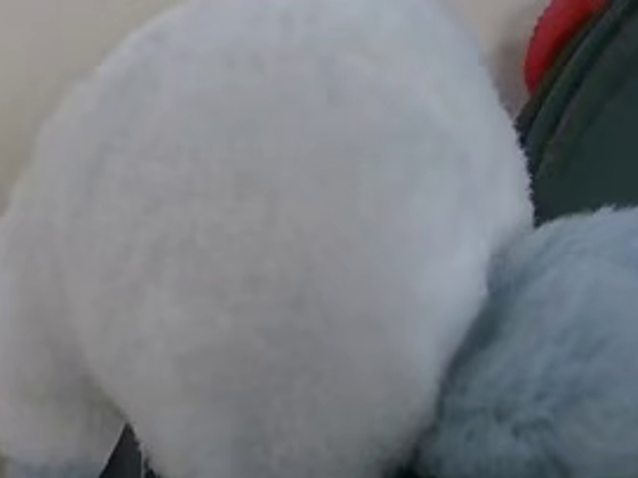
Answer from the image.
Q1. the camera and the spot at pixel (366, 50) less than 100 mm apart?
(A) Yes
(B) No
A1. A

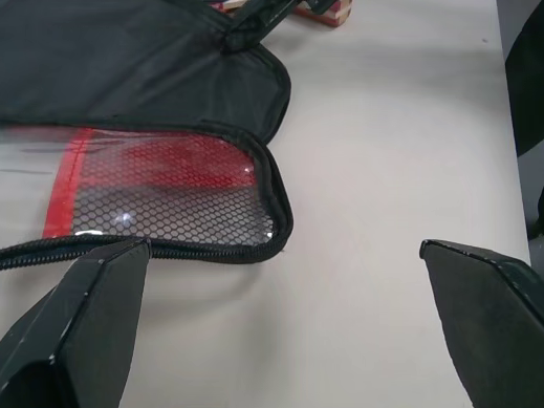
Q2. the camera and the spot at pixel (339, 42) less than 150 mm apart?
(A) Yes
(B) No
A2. B

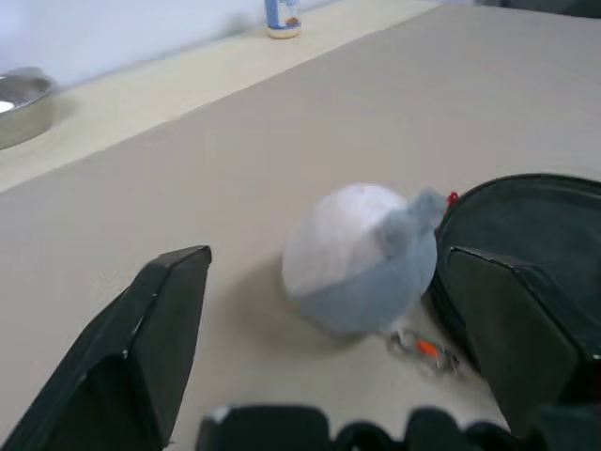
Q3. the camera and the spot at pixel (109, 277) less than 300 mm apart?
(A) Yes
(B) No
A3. A

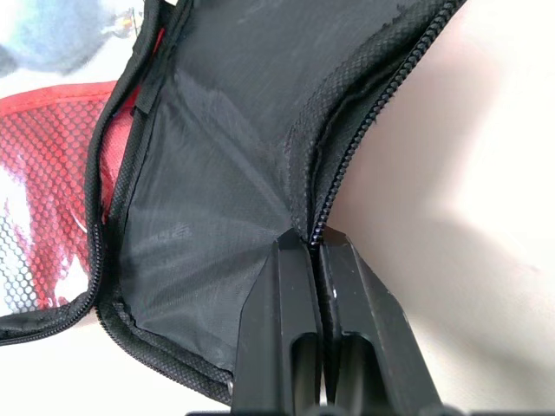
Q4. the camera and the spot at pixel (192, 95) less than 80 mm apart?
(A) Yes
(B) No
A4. B

